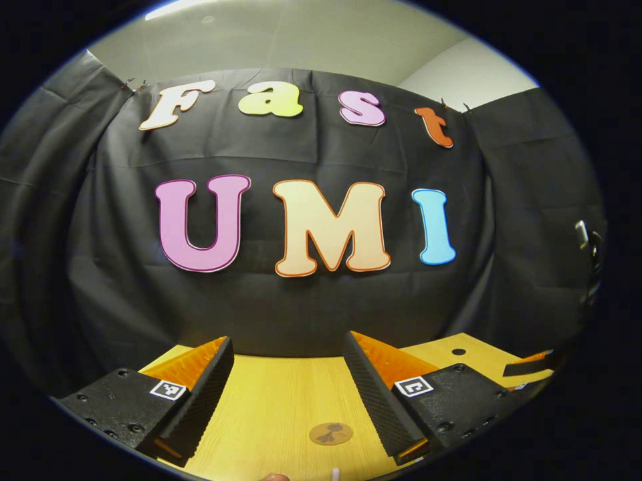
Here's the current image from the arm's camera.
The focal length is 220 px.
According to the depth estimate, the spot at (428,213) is 66.1 cm from the camera.
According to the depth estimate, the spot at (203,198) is 52.8 cm from the camera.
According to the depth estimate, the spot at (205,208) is 52.7 cm from the camera.
